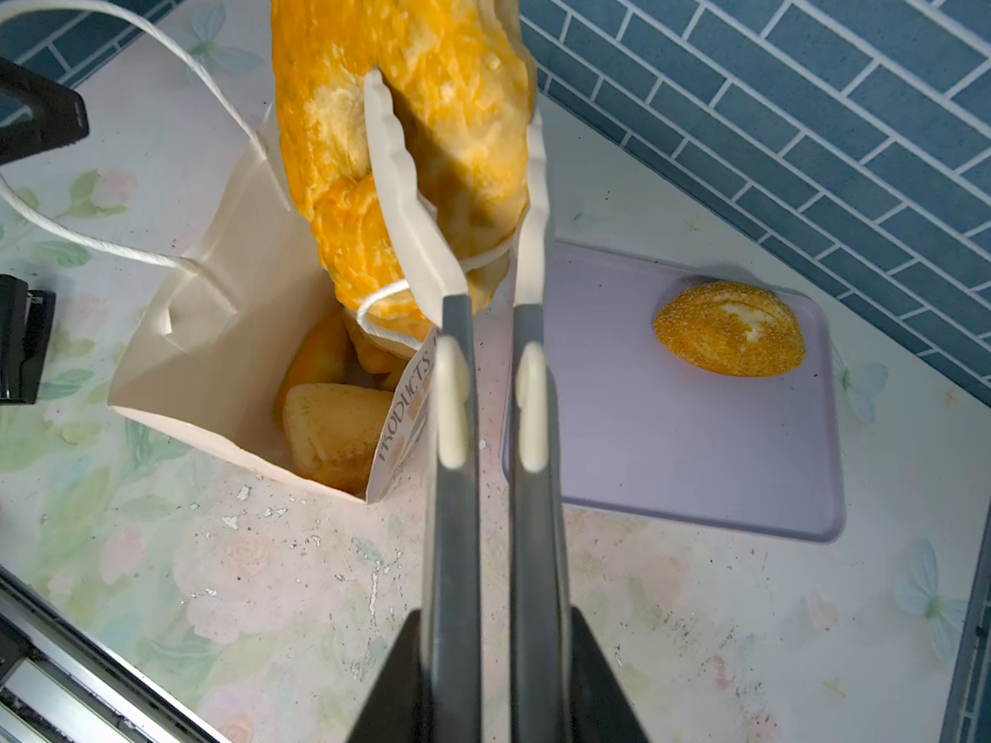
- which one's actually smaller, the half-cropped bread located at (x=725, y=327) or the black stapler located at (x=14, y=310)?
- the black stapler
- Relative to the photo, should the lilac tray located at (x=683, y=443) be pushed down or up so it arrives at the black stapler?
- up
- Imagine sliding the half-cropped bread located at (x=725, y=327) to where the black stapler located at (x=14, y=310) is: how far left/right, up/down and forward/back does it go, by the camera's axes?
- left 66.1 cm, then up 0.8 cm, then back 9.4 cm
